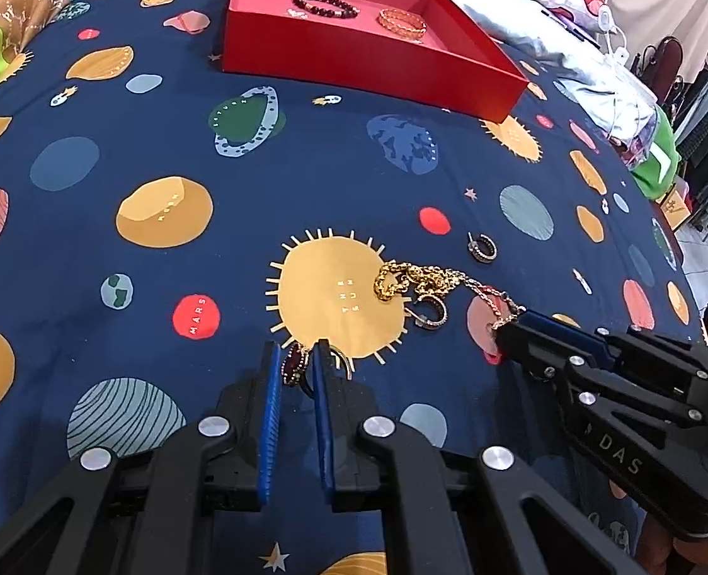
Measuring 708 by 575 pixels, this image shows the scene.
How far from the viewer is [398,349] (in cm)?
17.0

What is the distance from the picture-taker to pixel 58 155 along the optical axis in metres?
0.154

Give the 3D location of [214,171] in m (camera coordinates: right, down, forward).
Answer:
(-0.070, -0.059, 0.182)

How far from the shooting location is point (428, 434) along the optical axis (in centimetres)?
15.4

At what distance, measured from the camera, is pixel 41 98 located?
167mm

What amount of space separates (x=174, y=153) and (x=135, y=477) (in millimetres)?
167

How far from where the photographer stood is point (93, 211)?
148mm

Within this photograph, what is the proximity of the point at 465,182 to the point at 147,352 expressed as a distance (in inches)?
8.37

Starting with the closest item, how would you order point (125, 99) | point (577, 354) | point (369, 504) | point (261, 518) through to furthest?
point (369, 504), point (261, 518), point (577, 354), point (125, 99)

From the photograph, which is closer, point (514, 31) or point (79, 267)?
point (79, 267)

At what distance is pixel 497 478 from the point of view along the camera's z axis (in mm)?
67

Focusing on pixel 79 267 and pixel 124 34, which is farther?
pixel 124 34

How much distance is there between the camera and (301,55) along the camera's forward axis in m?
0.224

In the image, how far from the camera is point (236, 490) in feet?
0.219

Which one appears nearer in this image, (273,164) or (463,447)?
(463,447)

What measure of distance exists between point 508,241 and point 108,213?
0.226 meters

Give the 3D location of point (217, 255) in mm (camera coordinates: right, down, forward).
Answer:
(-59, -14, 161)

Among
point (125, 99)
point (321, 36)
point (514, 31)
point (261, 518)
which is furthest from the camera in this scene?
point (514, 31)

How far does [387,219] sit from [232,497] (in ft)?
0.536

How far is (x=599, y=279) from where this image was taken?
24.8 cm

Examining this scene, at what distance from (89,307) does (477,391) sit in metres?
0.174

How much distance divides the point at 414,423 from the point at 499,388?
0.168 feet

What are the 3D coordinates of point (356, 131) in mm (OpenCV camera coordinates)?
(4, -98, 231)
